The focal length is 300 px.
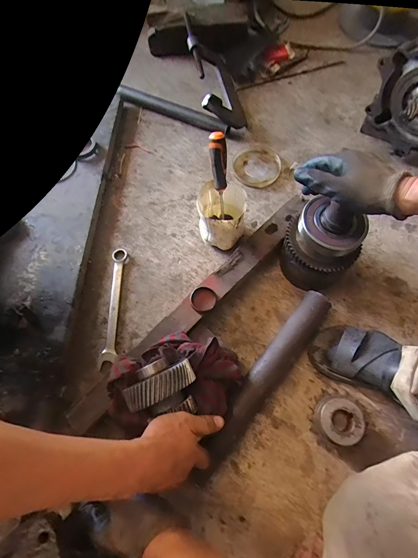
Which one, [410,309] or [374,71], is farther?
[374,71]

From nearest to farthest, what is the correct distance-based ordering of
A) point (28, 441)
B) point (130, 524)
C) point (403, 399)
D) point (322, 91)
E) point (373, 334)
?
point (28, 441) → point (130, 524) → point (403, 399) → point (373, 334) → point (322, 91)

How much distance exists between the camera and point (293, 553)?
0.459 meters

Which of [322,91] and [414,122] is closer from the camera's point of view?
[414,122]

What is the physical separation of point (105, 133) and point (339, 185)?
2.008 ft

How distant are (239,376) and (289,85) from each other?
2.784 ft

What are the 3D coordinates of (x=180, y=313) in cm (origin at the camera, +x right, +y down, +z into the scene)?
(-5.3, 6.5, 56.3)

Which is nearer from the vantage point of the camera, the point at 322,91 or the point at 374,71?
the point at 374,71

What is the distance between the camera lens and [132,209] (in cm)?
70.8

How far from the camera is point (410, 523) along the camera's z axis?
0.874 feet

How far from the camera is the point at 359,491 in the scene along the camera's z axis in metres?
0.300

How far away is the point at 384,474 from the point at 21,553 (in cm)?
38.2

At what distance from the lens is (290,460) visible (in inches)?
20.23

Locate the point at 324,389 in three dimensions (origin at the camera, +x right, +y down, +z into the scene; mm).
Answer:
(212, 202, 551)

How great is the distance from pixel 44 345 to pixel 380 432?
2.030 feet

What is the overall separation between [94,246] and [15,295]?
18.1 centimetres

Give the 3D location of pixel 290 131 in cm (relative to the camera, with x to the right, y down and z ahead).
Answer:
(21.8, -39.0, 80.1)

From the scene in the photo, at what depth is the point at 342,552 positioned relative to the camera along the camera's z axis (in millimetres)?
283

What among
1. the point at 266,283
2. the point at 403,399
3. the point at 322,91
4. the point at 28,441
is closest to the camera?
the point at 28,441

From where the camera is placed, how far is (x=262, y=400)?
521mm

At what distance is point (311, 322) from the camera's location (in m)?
0.551

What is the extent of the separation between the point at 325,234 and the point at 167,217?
36.1 cm

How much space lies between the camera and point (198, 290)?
1.846 ft
